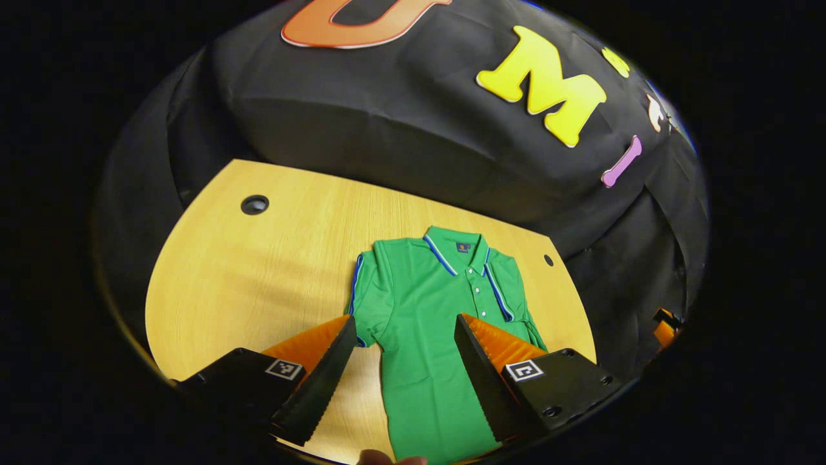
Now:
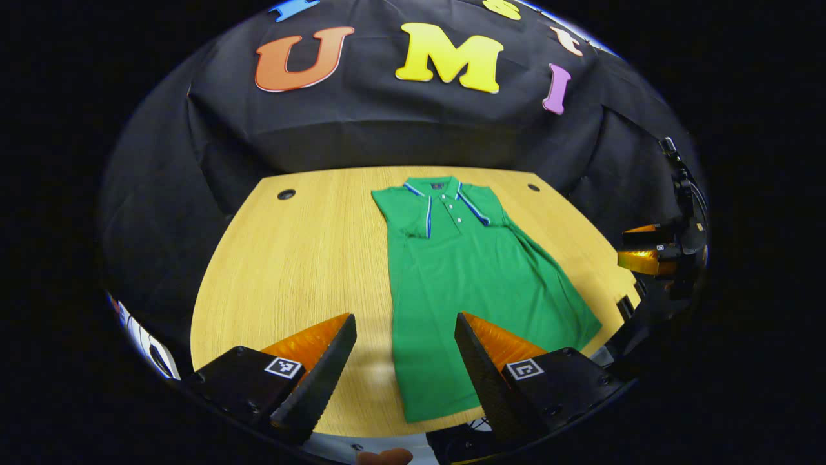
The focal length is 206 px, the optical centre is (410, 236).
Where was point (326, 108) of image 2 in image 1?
[357, 87]
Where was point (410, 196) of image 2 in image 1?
[431, 260]
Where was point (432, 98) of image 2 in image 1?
[504, 127]
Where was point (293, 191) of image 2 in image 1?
[265, 197]
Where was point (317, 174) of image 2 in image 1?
[307, 177]
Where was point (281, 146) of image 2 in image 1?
[270, 123]
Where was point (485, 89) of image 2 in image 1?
[564, 139]
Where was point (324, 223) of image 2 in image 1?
[301, 293]
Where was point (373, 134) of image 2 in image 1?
[406, 146]
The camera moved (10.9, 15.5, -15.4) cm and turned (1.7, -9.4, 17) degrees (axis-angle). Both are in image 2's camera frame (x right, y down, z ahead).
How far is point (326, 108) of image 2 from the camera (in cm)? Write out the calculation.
In image 1: (357, 87)
Lens distortion: too large to triangulate
Depth by eye: about 45.4 cm
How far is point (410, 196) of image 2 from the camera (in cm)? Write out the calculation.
In image 1: (431, 260)
Lens distortion: small
Corrected for the turn = (431, 260) rotated by (-1.7, 9.4, -17) degrees = (473, 254)
Disparity in x = 473 - 410 = 63 px
Pixels from centre = 473 - 410 = 63 px
Depth = (focal length * move right - pixels from centre * move ahead) / disparity = (206 * 10.9 - 63 * (-15.4)) / 63 = (2245.4 - (-970.2)) / 63 = 3215.6 / 63 = 51.0 cm
